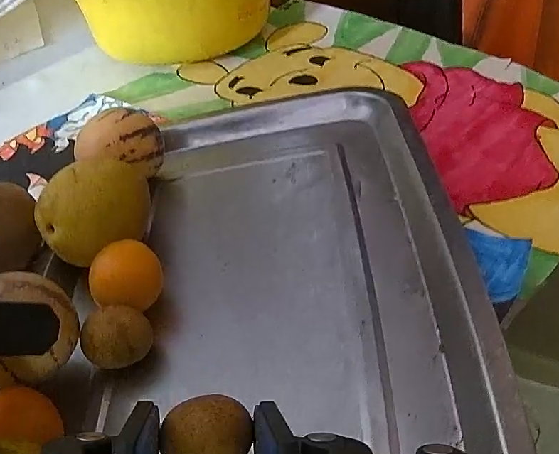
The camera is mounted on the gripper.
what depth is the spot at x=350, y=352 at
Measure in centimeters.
19.9 centimeters
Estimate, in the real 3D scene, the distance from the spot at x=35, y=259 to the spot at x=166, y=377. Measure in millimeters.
110 millimeters
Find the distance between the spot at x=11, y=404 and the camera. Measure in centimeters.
16.6 centimeters
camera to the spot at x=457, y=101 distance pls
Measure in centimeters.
37.7 centimeters
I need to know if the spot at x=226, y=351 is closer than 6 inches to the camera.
no
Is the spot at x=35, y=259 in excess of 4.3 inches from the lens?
yes
